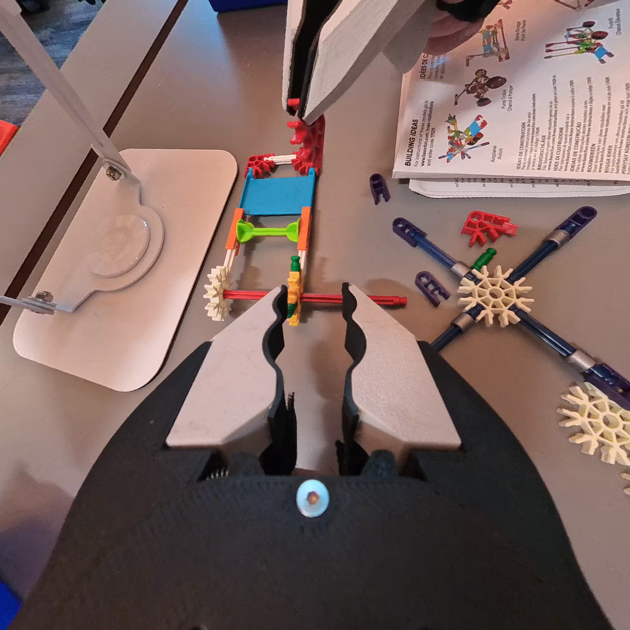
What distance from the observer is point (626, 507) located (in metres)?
0.12

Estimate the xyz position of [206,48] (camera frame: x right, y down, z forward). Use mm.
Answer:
(-128, -315, 312)

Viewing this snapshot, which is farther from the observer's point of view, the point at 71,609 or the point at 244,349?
the point at 244,349

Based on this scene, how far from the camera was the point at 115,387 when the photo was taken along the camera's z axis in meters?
0.20

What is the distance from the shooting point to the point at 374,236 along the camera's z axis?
0.632 feet

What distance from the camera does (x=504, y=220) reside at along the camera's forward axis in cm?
16.9

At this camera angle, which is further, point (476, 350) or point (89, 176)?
point (89, 176)

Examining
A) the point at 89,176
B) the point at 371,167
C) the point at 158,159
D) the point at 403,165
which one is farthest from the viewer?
the point at 89,176

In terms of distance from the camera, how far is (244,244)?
0.710ft

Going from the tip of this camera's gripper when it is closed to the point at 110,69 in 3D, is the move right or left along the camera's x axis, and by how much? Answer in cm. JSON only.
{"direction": "left", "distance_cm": 27.0}

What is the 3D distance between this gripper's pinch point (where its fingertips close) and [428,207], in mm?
109

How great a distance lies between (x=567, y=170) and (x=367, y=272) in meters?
0.13

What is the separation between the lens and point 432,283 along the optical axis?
0.562 feet

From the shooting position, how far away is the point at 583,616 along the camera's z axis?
40 mm

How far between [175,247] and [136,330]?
76mm

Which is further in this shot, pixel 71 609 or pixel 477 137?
pixel 477 137

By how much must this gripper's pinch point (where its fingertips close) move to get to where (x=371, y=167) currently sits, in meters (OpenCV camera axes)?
(0.045, -0.103, 0.059)

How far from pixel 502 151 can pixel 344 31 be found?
13.0 cm

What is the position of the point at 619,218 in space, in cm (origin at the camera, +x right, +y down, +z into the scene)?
(18.3, -5.8, 15.9)

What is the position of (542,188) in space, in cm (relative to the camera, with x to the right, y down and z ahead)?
(15.0, -8.3, 17.4)

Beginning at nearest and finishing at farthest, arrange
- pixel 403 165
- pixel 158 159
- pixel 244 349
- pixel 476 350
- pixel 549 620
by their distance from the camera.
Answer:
pixel 549 620 < pixel 244 349 < pixel 476 350 < pixel 403 165 < pixel 158 159

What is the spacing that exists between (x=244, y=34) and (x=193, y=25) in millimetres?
90

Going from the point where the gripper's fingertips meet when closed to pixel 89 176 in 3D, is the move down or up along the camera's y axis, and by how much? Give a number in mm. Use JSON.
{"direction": "up", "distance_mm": 137}

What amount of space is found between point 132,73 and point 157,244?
284 millimetres

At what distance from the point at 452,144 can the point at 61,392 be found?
1.140 feet

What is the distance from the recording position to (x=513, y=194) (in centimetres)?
17.6

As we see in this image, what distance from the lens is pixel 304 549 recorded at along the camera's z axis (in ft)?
0.14
